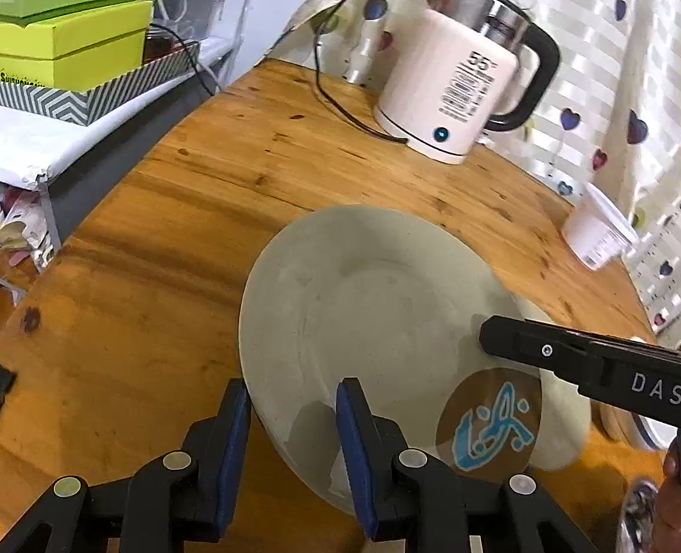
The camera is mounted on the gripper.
Query: How far is pixel (174, 147) from where the picture was taken? Tell me briefly.
Result: From the lens, pixel (174, 147) is about 28.1 centimetres away.
Query: What distance separates pixel (123, 76) from the camera? Tell me briefly.
Result: The range from the camera to pixel (123, 76) is 27.8 centimetres.
Query: Tell me the depth offset from pixel (138, 14) to pixel (520, 209). Tell me briefly.
Result: Relative to pixel (138, 14), pixel (520, 209) is further back by 18.9 centimetres.
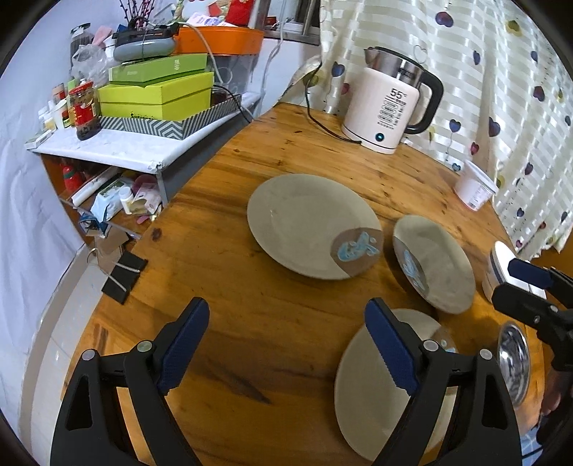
Query: How far is pixel (218, 101) from where the picture was taken? Tell me briefly.
Result: From the lens, pixel (218, 101) is about 41.1 centimetres away.
Query: What distance separates pixel (169, 156) from the camera? Tell me briefly.
Result: The range from the camera to pixel (169, 156) is 29.7 centimetres.
Query: Tell me the depth offset from pixel (391, 198) to pixel (431, 143). Tell me briefly.
Result: Relative to pixel (391, 198), pixel (431, 143) is further back by 22.3 centimetres.
